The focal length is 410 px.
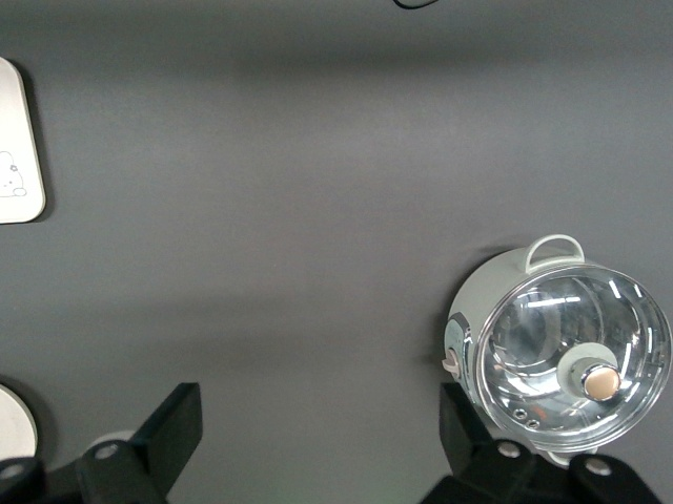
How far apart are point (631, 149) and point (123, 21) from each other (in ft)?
2.401

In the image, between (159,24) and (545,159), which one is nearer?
(159,24)

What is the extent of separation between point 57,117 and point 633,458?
1044 mm

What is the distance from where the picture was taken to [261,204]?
0.586m

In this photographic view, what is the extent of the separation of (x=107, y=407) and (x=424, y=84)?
0.684 m

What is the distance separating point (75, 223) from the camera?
583 millimetres

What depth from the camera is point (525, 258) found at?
1.645 feet

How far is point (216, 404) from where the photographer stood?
640mm

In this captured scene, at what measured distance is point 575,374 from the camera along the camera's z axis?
0.456 meters

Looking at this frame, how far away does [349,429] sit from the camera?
656mm

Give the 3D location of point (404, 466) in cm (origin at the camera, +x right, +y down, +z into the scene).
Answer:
(10.8, 35.4, 67.1)

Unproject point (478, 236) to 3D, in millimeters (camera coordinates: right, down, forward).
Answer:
(208, -25, 604)

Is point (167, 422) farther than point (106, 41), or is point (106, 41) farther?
point (106, 41)

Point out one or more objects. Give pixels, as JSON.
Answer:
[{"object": "glass lid", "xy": [556, 358]}]

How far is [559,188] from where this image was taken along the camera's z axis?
1.947 ft

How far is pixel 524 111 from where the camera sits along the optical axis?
22.52 inches

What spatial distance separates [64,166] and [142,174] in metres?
0.109

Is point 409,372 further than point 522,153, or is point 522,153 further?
point 409,372
